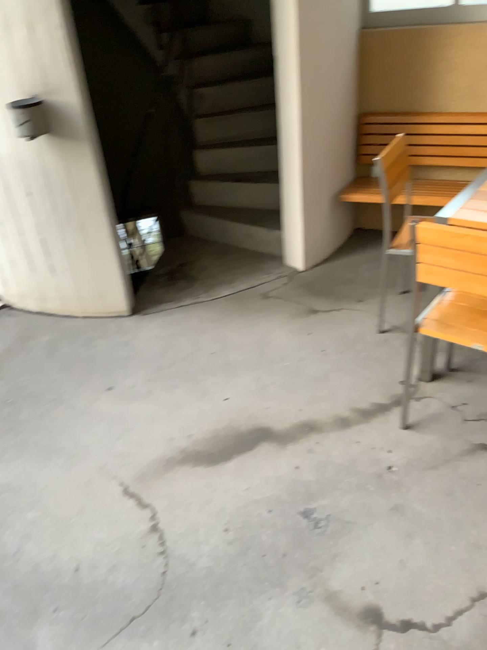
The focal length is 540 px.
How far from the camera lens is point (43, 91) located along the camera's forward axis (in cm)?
245

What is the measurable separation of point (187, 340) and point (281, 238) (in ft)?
3.20

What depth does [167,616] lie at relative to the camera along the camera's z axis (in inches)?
59.4

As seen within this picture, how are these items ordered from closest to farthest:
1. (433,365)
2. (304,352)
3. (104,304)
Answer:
(433,365) < (304,352) < (104,304)

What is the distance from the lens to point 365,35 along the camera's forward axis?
3.24 meters

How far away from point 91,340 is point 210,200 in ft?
5.29

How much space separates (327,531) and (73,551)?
2.66 feet

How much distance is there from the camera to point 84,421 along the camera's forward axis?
228cm

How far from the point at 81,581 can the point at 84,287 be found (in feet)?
5.47

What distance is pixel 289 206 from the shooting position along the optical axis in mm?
3188

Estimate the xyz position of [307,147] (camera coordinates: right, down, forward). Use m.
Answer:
(0.37, -0.98, 3.11)

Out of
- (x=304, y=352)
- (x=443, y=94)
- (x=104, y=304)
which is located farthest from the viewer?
(x=443, y=94)

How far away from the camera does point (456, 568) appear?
1.56 metres

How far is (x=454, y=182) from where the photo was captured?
324cm

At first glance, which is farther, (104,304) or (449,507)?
(104,304)

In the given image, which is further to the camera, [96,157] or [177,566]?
[96,157]

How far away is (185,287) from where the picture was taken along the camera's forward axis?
332 centimetres

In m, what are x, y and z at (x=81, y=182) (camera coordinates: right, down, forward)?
(-0.79, -0.66, 2.65)

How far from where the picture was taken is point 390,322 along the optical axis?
2766mm

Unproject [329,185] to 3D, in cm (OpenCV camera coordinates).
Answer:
(55, -83, 339)

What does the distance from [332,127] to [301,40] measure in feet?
1.92

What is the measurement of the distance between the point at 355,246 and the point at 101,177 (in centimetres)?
178

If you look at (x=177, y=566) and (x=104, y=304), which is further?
(x=104, y=304)
